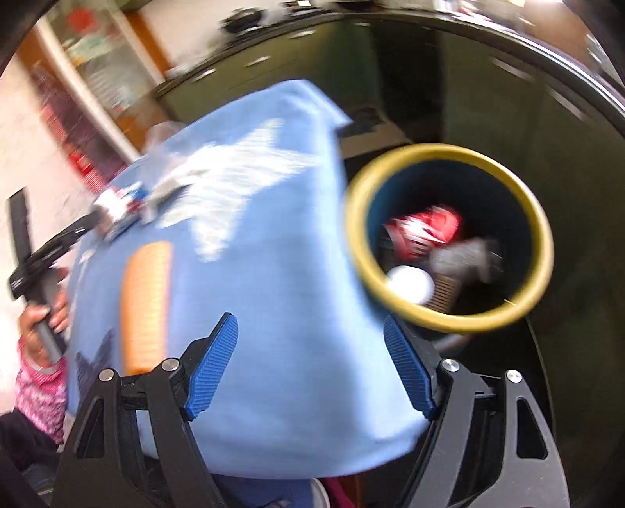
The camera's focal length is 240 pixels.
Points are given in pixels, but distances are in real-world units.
(1) What is the distance between point 165,380 and point 114,269, measured point to point?
Solution: 318 mm.
(2) how far away is point 165,380 from the camera in this shot
Solution: 60 mm.
(3) Say how far point 434,386 is from point 255,89.
Solution: 1657 mm.
(4) Tell me how far it is between point 262,280 and point 375,271.
Solution: 96 mm.
(5) What is the depth value of point 114,269?
Solution: 266 mm.
(6) Given point 255,89 and point 375,271, return the one farther from the camera.
Solution: Point 255,89.
(7) I'm trying to tell which is farther from the camera, point 235,185 or point 434,386.
Solution: Point 235,185.
